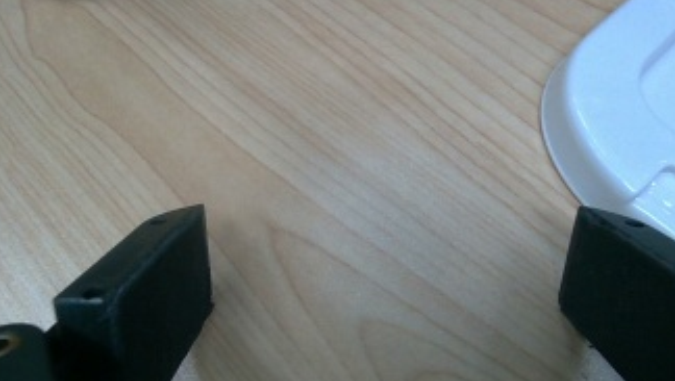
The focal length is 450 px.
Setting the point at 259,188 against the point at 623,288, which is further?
the point at 259,188

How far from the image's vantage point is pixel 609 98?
0.114m

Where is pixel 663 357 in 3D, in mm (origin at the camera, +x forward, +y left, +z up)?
(65, -48, -25)

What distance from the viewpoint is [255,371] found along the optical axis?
0.093 meters

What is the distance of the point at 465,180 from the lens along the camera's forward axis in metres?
0.116

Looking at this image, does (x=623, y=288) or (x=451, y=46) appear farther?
(x=451, y=46)

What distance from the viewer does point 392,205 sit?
0.112m

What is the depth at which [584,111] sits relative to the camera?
0.368 feet

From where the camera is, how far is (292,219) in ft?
0.364

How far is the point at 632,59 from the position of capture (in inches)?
4.76

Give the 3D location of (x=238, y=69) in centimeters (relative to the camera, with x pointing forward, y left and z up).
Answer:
(13.7, 2.9, 3.6)

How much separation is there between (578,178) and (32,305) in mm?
133

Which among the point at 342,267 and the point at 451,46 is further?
the point at 451,46

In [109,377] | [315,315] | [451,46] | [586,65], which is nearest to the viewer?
[109,377]

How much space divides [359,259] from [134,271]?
0.174 ft

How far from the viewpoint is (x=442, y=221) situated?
0.110m

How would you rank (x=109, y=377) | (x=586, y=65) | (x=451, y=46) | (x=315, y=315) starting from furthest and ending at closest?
(x=451, y=46) > (x=586, y=65) > (x=315, y=315) > (x=109, y=377)

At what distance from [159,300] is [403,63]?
0.323 ft

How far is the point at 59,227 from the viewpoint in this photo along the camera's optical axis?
0.364 ft

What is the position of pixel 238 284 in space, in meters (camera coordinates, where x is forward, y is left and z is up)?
(0.103, 0.023, -0.021)

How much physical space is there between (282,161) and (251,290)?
0.116 feet

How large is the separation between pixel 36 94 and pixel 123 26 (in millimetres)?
35
